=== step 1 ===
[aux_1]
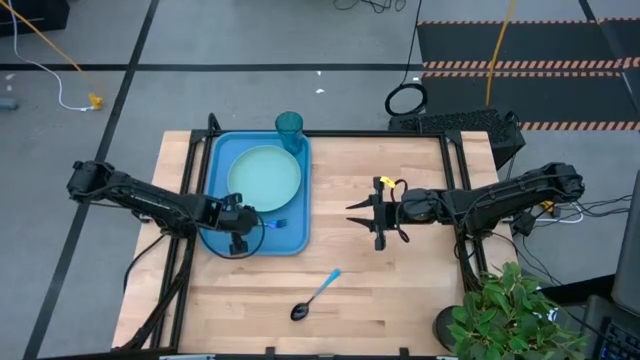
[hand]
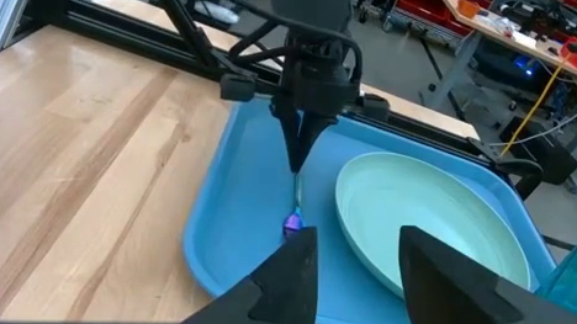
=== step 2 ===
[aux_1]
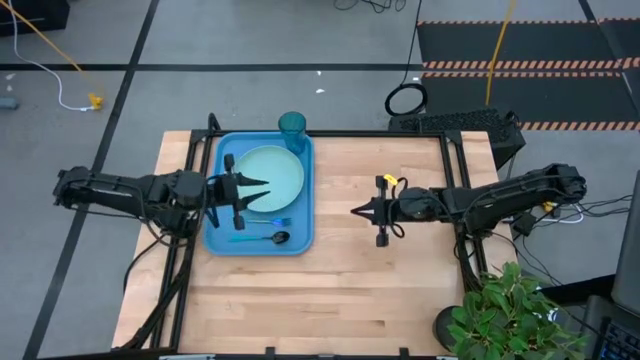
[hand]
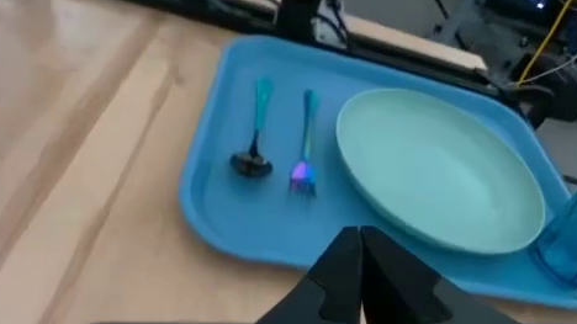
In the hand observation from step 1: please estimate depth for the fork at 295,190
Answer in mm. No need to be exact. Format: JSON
{"answer_mm": 455}

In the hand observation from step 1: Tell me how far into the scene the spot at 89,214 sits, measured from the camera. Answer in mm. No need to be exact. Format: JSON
{"answer_mm": 349}

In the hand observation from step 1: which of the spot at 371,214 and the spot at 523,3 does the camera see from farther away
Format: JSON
{"answer": "spot at 523,3"}

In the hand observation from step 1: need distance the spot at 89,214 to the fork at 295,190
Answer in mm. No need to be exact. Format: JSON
{"answer_mm": 206}

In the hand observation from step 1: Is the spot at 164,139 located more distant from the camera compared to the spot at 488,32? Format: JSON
{"answer": false}

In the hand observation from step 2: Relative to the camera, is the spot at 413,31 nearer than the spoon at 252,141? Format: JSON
{"answer": false}

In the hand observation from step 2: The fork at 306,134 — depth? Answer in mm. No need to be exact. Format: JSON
{"answer_mm": 439}

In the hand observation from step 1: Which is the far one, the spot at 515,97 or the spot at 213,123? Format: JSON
{"answer": "spot at 515,97"}

